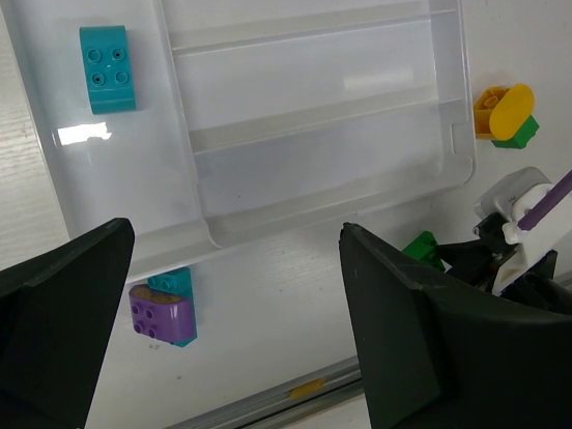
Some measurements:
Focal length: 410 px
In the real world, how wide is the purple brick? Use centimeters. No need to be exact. That'd be about 3 cm.
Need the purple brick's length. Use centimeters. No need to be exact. Somewhere around 5 cm.
